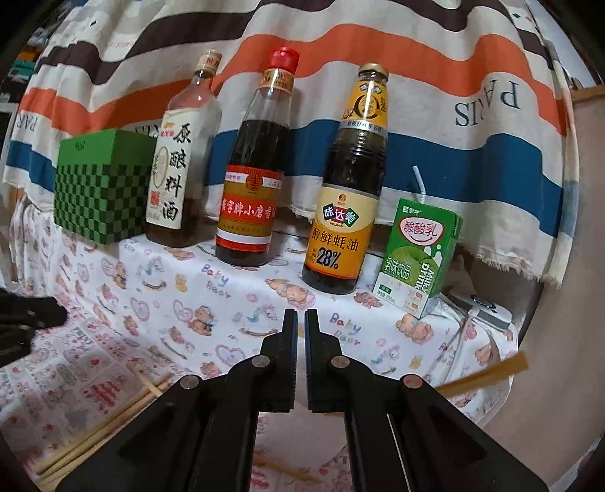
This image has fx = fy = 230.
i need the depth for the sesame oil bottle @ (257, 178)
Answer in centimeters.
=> Approximately 21.7 centimetres.
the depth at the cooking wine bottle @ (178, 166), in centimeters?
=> The cooking wine bottle @ (178, 166) sits about 21.9 centimetres away.
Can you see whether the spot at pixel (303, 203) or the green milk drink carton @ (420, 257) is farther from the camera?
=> The farther one is the spot at pixel (303, 203).
